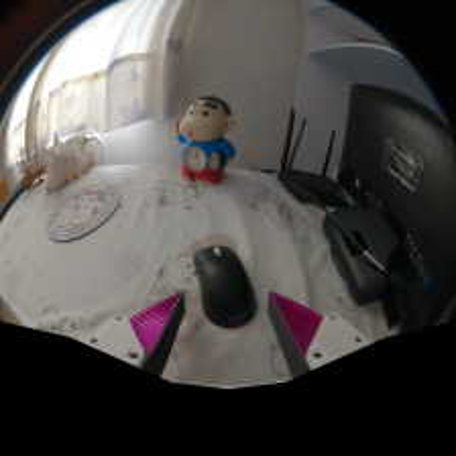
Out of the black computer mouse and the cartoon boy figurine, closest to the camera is the black computer mouse.
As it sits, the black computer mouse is 3.2 cm tall.
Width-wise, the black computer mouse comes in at 5.8 cm.
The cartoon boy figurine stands 20.4 cm high.
